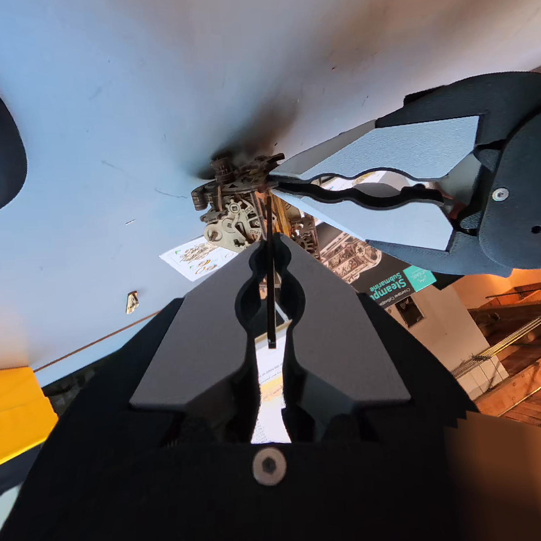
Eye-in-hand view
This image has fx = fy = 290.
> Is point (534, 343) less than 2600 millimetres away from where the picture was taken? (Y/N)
N
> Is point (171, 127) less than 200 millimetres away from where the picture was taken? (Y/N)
Y
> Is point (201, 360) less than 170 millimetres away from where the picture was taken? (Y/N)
Y
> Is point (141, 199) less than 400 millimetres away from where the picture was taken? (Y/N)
Y
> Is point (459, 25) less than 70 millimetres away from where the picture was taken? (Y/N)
N
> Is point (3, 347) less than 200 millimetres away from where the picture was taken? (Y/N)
N
